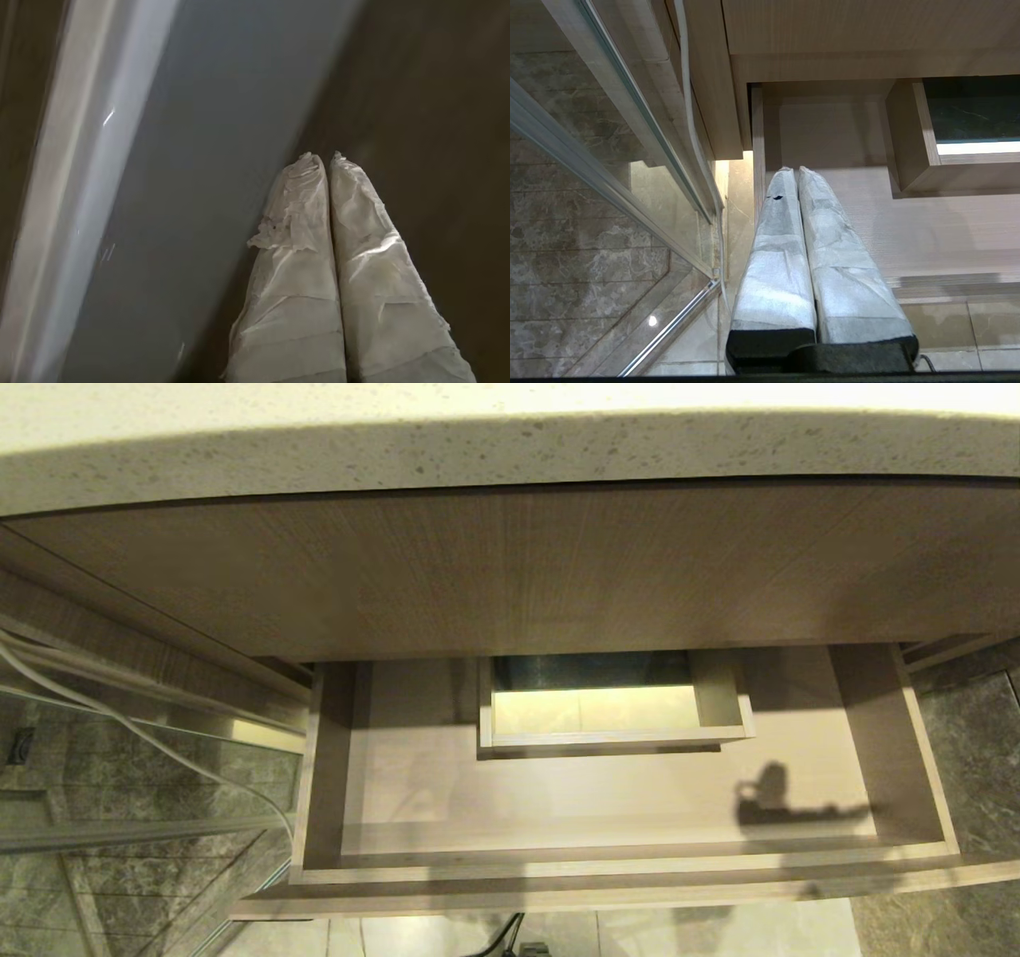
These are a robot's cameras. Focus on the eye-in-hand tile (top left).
Guess how far point column 5, row 18 is from the lens.
Options: 63.2 cm | 44.2 cm
Answer:
44.2 cm
Range to point column 6, row 258?
Options: 51.2 cm | 110.6 cm | 23.7 cm
Answer:
51.2 cm
Find the depth of point column 13, row 310.
Options: 93.7 cm | 163.6 cm | 53.7 cm | 30.7 cm
Answer:
53.7 cm
What's the depth to point column 47, row 83?
Options: 44.2 cm | 91.8 cm | 395.1 cm | 190.4 cm
Answer:
44.2 cm
Depth reading at point column 92, row 9?
Options: 40.8 cm | 27.4 cm
Answer:
40.8 cm
Quick check: how far is point column 9, row 110 from point column 13, row 310?
Options: 22.9 cm | 12.9 cm
Answer:
22.9 cm
